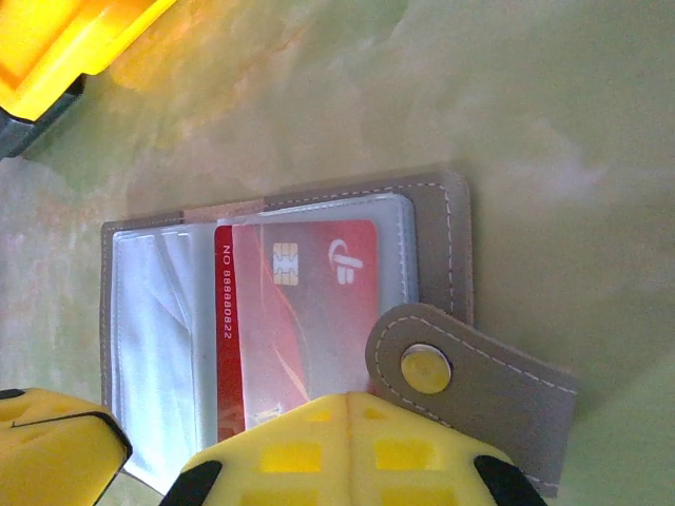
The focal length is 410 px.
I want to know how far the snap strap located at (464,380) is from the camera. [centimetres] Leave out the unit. 7.9
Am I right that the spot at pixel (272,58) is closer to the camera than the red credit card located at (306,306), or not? No.
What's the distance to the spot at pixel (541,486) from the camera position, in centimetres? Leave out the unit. 7.5
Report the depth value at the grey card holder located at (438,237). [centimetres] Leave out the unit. 8.9
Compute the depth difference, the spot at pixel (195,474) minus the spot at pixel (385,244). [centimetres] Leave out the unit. -3.0
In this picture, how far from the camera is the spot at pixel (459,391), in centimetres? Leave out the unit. 7.9
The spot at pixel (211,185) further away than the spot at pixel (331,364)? Yes.
